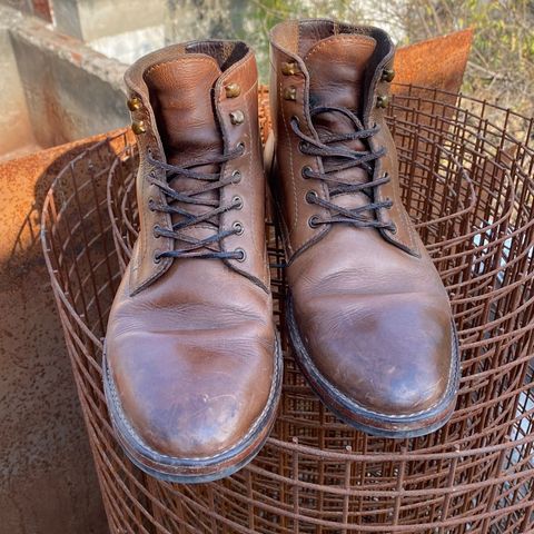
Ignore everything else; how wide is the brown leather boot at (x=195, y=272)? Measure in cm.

8.9 cm

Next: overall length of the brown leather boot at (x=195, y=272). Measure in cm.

27.7 cm

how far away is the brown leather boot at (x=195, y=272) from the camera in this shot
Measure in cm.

61.4 cm

